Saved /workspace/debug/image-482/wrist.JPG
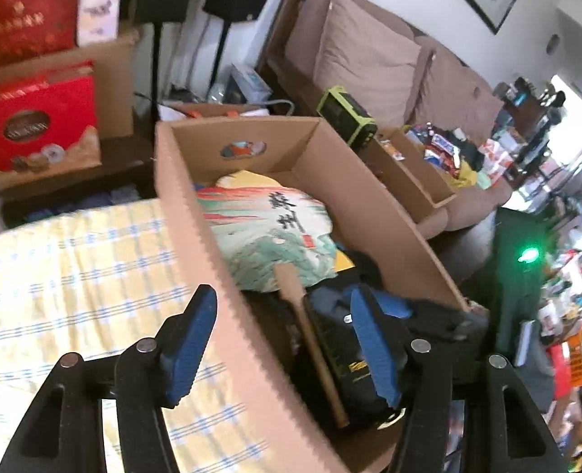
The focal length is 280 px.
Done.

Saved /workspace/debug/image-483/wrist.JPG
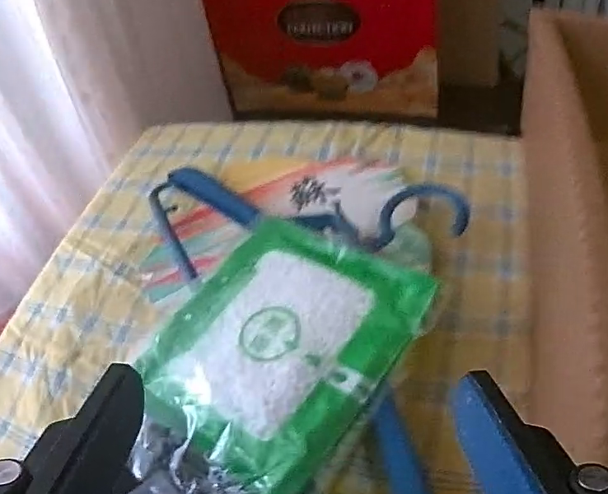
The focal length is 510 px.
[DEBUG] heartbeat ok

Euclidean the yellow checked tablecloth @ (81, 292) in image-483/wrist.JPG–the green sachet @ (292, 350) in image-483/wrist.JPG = 186 mm
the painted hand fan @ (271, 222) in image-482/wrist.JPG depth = 351 mm
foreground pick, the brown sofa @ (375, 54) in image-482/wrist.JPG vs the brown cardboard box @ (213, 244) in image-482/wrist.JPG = The brown cardboard box
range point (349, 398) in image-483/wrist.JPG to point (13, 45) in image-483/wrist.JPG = 424 mm
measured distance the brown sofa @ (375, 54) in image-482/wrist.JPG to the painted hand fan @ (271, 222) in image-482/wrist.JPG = 849 mm
